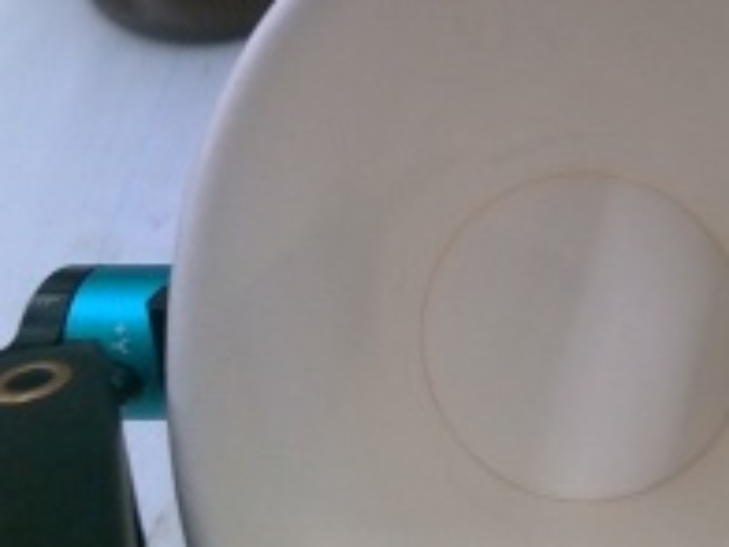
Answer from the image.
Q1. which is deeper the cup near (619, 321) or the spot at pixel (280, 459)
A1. cup near (619, 321)

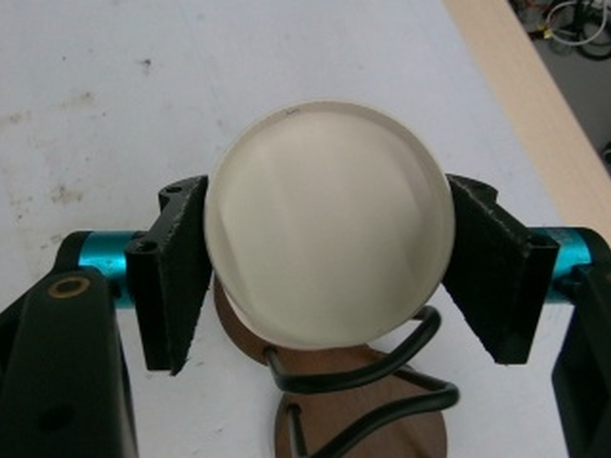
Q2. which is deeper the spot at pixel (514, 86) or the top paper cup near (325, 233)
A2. spot at pixel (514, 86)

